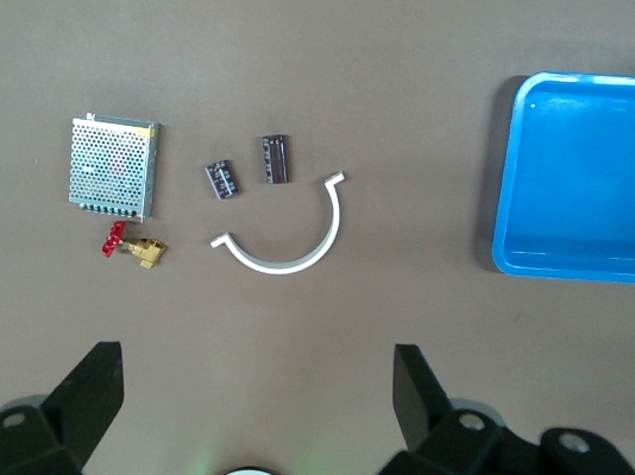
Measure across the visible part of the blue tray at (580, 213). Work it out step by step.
Actual size ≈ 26.3 cm
Opposite edges: (577, 279), (588, 75)
Apparent size = √((588 - 577)² + (279 - 75)²) = 204 px
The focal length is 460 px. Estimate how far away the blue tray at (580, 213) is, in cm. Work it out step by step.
Distance = focal length · actual size / apparent size = 460 · 26.3 / 204 = 59.3 cm
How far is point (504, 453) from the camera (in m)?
0.099
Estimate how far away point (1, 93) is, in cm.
61.0
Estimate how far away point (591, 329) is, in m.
0.651
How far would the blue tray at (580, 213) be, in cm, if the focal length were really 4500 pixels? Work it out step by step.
Distance = focal length · actual size / apparent size = 4500 · 26.3 / 204 = 580.1 cm
